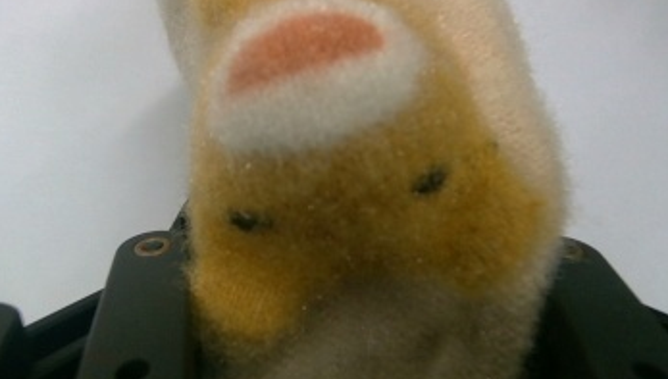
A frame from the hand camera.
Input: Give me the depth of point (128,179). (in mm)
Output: Approximately 157 mm.
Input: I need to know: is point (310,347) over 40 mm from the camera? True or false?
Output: True
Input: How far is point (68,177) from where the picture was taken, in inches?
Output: About 6.1 in.
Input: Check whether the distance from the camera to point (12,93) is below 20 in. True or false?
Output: True
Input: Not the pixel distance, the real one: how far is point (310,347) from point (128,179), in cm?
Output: They're about 12.2 cm apart.
